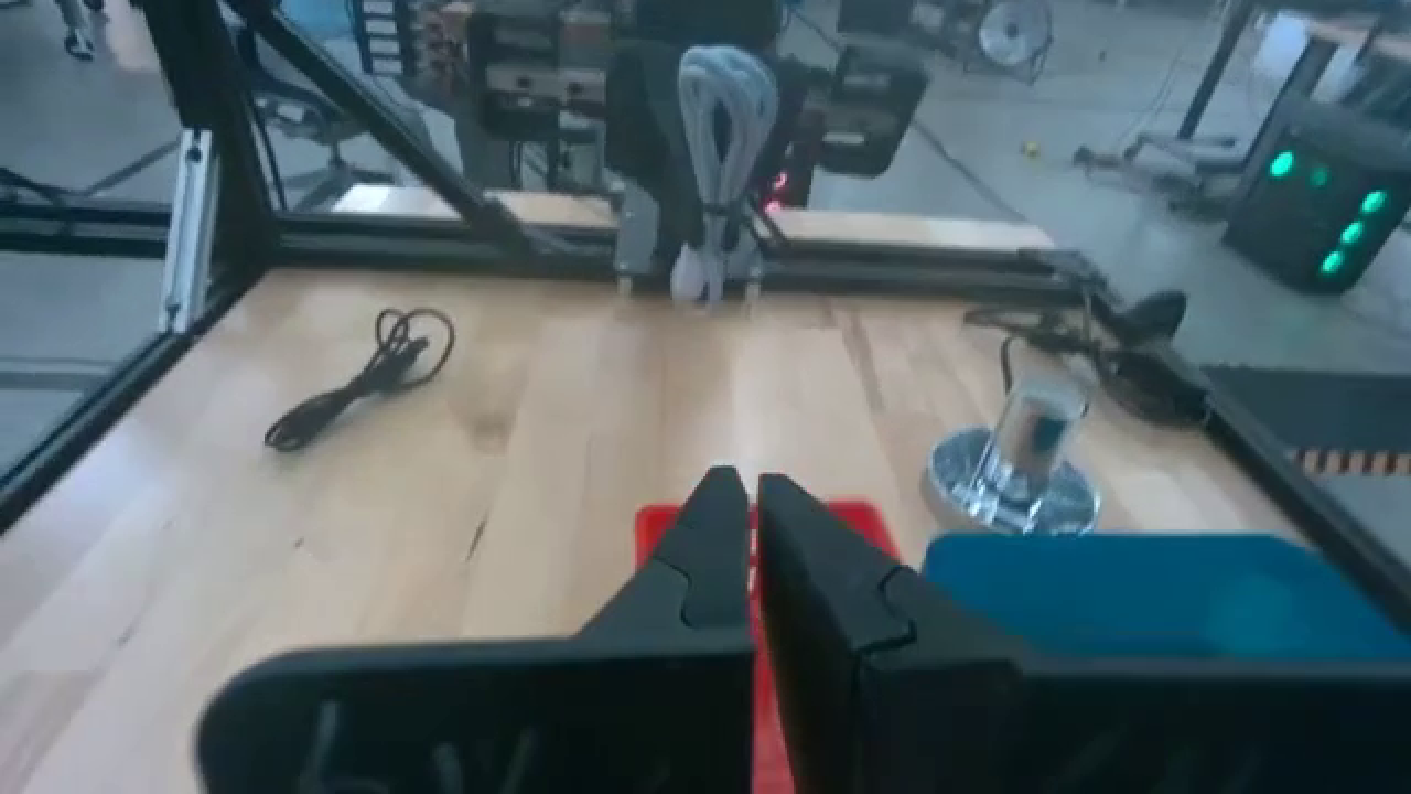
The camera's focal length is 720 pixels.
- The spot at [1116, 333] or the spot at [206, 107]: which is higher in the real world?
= spot at [206, 107]
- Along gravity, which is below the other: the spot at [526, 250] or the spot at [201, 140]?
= spot at [526, 250]
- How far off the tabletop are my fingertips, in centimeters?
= 21.2
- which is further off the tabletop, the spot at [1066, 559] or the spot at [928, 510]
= spot at [1066, 559]
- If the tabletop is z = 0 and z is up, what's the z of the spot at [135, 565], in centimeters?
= 0.0
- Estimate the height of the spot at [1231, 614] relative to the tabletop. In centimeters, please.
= 2.4
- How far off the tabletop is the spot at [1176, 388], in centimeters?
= 2.3
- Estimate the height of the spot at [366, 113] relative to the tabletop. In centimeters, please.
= 12.8
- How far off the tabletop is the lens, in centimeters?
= 29.0
